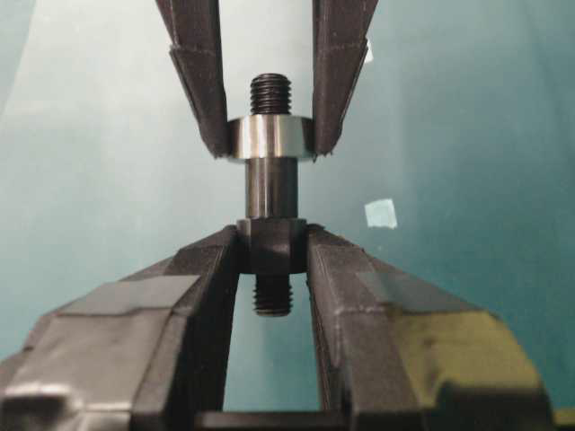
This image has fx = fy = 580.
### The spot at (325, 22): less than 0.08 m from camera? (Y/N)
N

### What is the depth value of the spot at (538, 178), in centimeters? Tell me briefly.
The distance from the camera to the spot at (538, 178) is 22.4 cm.

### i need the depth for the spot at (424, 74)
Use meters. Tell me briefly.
The spot at (424, 74) has a depth from the camera of 0.255 m.

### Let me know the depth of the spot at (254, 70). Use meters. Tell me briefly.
The spot at (254, 70) sits 0.274 m from the camera.

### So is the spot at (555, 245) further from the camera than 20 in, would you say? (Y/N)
N

